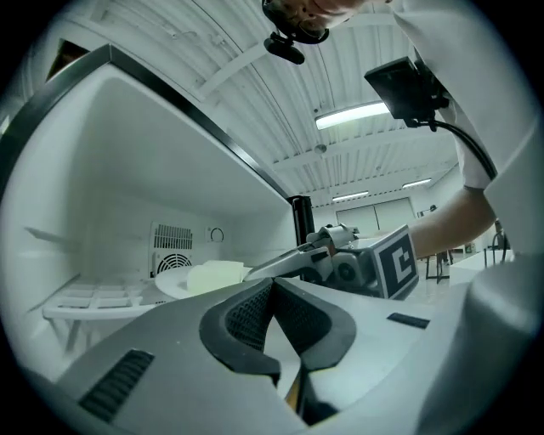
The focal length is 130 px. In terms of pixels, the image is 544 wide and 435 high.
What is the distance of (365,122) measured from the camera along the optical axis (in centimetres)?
206.8

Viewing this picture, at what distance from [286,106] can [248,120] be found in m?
0.735

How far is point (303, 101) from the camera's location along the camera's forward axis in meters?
1.729

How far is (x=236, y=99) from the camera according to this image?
1603 mm

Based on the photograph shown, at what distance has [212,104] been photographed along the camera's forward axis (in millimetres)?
1537

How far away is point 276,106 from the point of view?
1.816 m

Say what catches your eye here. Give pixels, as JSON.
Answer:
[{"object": "white rack", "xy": [93, 299]}, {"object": "pale block", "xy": [218, 274]}]

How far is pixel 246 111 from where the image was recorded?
1.849 metres

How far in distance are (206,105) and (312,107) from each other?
1790 mm

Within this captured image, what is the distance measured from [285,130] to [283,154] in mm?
733

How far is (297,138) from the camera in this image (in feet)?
8.529

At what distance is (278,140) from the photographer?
8.563 feet

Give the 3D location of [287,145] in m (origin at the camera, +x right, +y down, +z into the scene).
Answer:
(0.347, -1.692, 2.790)

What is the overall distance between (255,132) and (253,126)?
152 millimetres

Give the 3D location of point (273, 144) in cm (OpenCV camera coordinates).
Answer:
(0.6, -167.5, 273.4)
